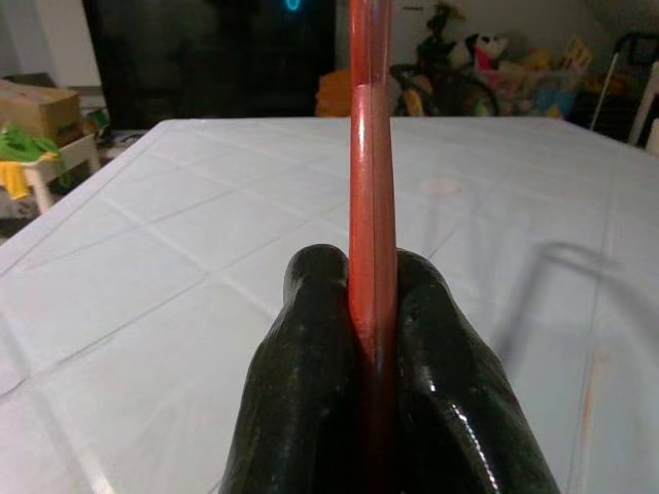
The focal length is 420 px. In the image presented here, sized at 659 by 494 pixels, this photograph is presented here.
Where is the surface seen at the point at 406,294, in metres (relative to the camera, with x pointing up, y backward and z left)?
(-0.008, -0.070, -0.012)

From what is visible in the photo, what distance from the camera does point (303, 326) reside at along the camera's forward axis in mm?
63

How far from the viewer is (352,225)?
7.6 cm

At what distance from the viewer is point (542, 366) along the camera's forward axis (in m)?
0.215

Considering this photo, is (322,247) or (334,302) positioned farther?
(322,247)

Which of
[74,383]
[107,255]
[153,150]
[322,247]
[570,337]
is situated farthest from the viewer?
[153,150]

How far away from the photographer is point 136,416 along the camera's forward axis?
180 millimetres

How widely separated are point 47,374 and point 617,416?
0.873ft

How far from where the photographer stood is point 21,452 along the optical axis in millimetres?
163

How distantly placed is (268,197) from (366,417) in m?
0.369

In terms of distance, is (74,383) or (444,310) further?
(74,383)

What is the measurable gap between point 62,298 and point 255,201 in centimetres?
19.5

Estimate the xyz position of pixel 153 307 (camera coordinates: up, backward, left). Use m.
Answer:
(-0.038, -0.250, 0.107)

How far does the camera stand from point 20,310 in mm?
243

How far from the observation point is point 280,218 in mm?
373

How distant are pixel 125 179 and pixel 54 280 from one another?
21.2cm

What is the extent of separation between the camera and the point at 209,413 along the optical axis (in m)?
0.183

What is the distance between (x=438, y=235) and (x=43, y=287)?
0.940 ft

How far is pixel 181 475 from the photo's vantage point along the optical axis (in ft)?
0.516

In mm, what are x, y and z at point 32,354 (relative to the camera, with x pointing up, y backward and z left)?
(-56, -211, 152)

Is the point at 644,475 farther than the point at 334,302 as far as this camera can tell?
Yes

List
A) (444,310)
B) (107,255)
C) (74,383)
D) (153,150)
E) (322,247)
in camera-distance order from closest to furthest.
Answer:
(444,310)
(322,247)
(74,383)
(107,255)
(153,150)
